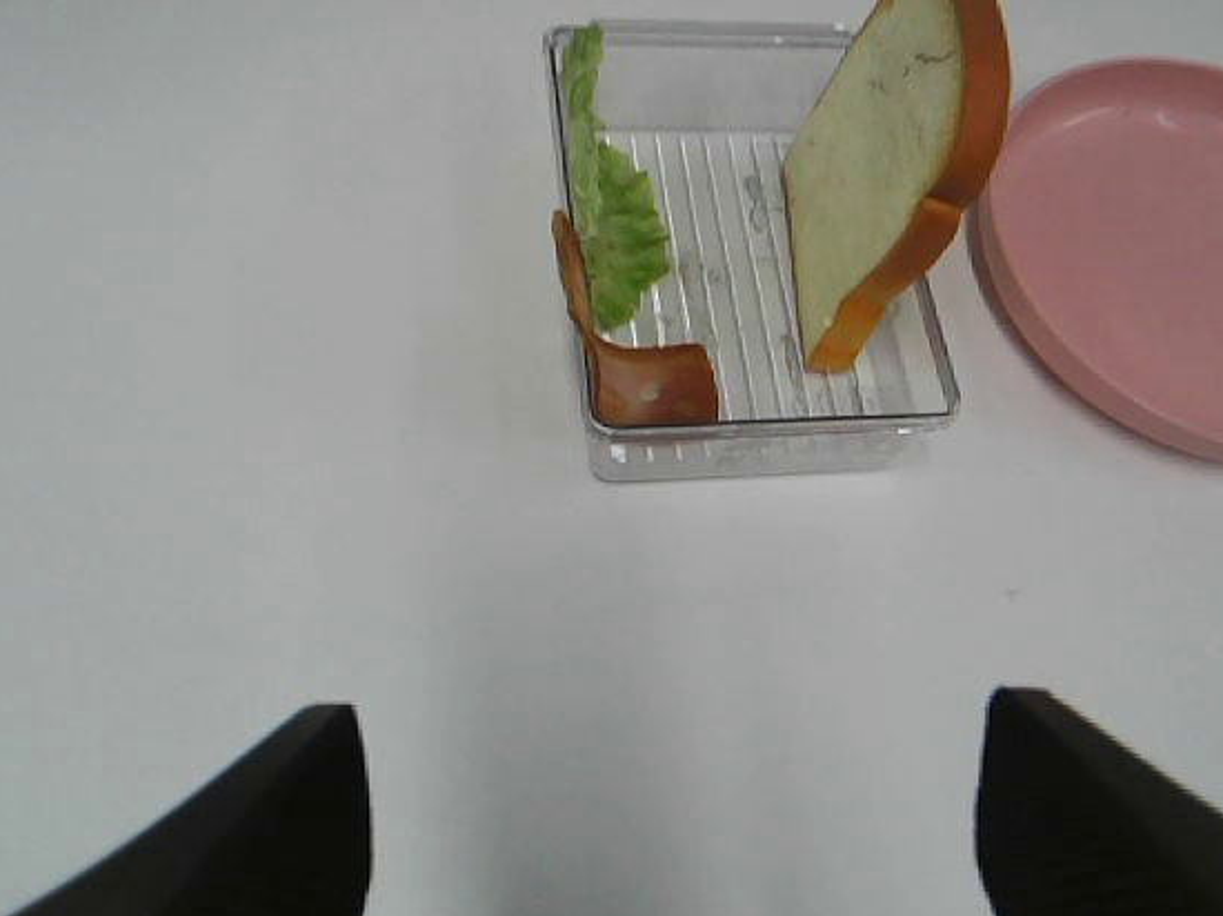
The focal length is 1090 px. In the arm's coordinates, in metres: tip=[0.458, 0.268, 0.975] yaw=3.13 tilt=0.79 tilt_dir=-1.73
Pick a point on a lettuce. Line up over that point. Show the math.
Lettuce: at (614, 205)
Spot straight below the gripper: (526, 904)
Gap right in the picture ≈ 0.021 m
Gap up in the picture ≈ 0.274 m
Picture right, in the arm's axes = (cos(yaw), sin(yaw)) = (cos(3.13), sin(3.13)) = (-1.000, 0.012)
Picture up, in the arm's axes = (-sin(yaw), cos(yaw)) = (-0.012, -1.000)
Move = gap right × picture right + gap up × picture up = 0.021 × (-1.000, 0.012) + 0.274 × (-0.012, -1.000) = (-0.024, -0.274) m
New position = tip + move = (0.458, 0.268) + (-0.024, -0.274) = (0.434, -0.006) m
Distance to move = √((-0.024)² + (-0.274)²) = 0.275 m
Lined up to begin with (within 0.02 m)? 0.275 ≥ 0.02, so no
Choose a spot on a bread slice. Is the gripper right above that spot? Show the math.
Bread slice: at (890, 156)
Spot straight below the gripper: (526, 904)
Gap right in the picture ≈ 0.106 m
Gap up in the picture ≈ 0.239 m
Picture right, in the arm's axes = (cos(yaw), sin(yaw)) = (cos(3.13), sin(3.13)) = (-1.000, 0.012)
Picture up, in the arm's axes = (-sin(yaw), cos(yaw)) = (-0.012, -1.000)
Move = gap right × picture right + gap up × picture up = 0.106 × (-1.000, 0.012) + 0.239 × (-0.012, -1.000) = (-0.109, -0.238) m
New position = tip + move = (0.458, 0.268) + (-0.109, -0.238) = (0.349, 0.030) m
Distance to move = √((-0.109)² + (-0.238)²) = 0.262 m
Lined up (within 0.02 m)? 0.262 ≥ 0.02, so no
